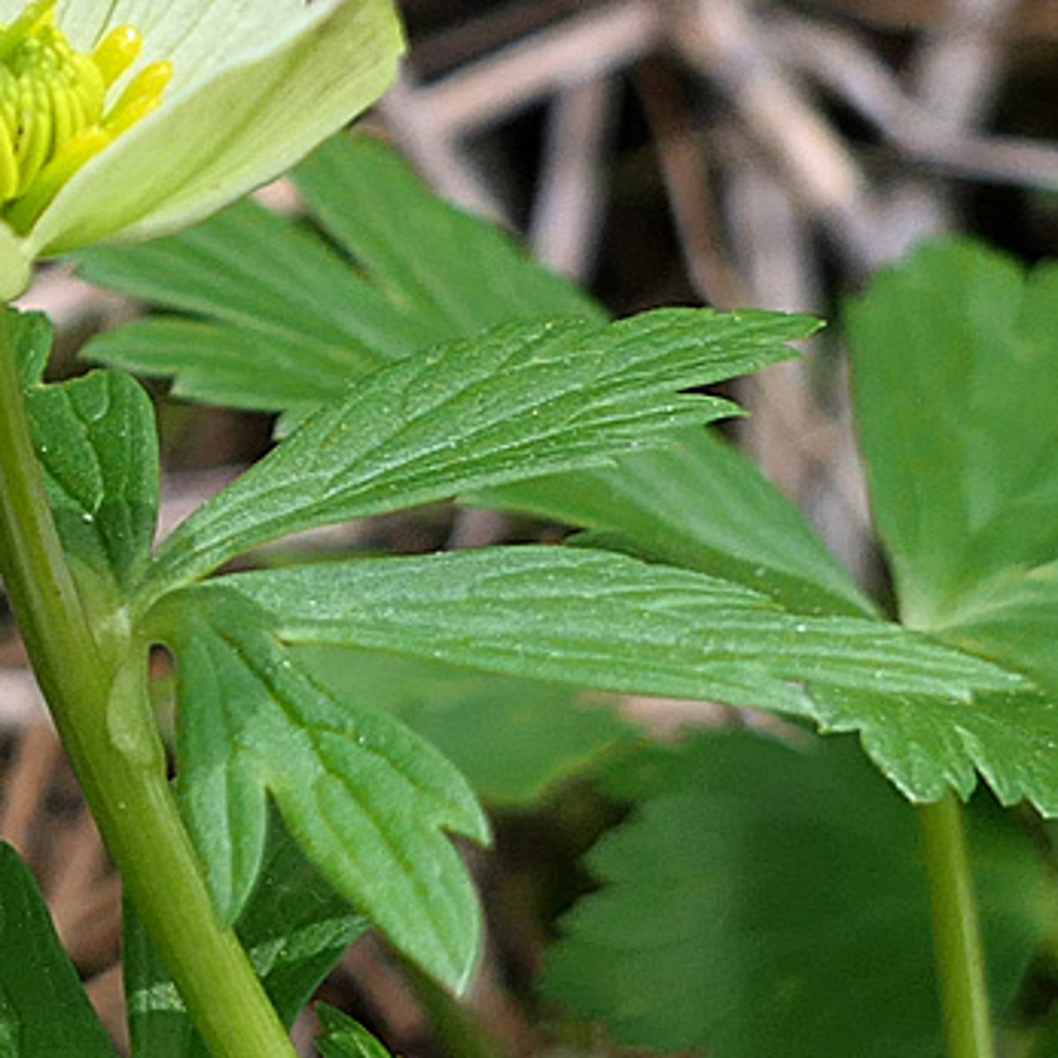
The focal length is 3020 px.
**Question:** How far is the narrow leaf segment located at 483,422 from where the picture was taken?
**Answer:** About 133 millimetres.

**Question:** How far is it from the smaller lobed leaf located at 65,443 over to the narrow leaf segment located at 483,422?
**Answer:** About 21 millimetres.

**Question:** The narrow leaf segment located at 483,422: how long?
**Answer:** About 30 millimetres.

